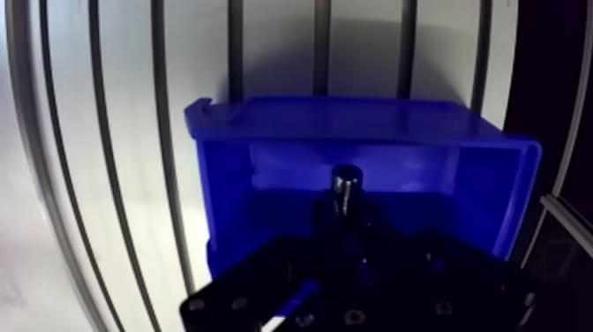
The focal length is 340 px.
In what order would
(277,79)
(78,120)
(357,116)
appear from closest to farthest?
1. (357,116)
2. (277,79)
3. (78,120)

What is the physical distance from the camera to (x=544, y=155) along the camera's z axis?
1114 millimetres

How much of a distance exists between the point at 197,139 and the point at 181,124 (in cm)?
7.7

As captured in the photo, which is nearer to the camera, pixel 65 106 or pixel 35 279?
pixel 65 106

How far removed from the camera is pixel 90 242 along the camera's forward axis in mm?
263

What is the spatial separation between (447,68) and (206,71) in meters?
0.146

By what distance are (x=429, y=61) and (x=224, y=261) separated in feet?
0.562

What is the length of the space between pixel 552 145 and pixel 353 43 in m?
1.421

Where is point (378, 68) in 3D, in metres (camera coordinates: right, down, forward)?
(0.055, -0.059, 0.185)

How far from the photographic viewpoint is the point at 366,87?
0.626ft

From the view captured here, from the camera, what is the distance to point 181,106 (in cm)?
20.5

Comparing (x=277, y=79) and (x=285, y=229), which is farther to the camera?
(x=285, y=229)

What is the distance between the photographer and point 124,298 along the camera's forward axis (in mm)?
289

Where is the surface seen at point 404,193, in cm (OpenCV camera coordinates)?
(7.9, 1.6, 21.2)

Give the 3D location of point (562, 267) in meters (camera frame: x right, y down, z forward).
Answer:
(1.549, 0.542, 1.348)

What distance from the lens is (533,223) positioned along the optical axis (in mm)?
1259

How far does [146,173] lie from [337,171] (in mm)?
138

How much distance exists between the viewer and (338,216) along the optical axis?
0.488ft

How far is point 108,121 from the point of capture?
0.213 metres

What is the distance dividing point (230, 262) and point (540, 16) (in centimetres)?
134.1

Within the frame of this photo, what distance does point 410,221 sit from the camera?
20.6 centimetres

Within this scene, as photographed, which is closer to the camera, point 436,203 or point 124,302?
point 436,203

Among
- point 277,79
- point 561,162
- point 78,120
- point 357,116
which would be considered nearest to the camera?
point 357,116
